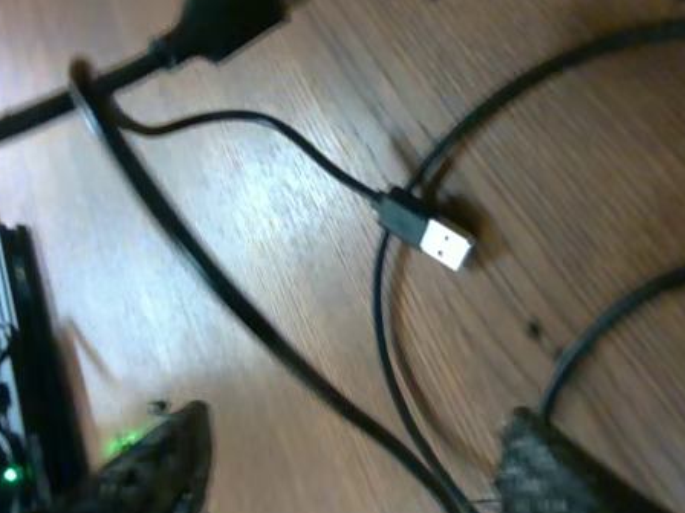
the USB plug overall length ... 33 mm
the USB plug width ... 13 mm
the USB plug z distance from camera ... 150 mm
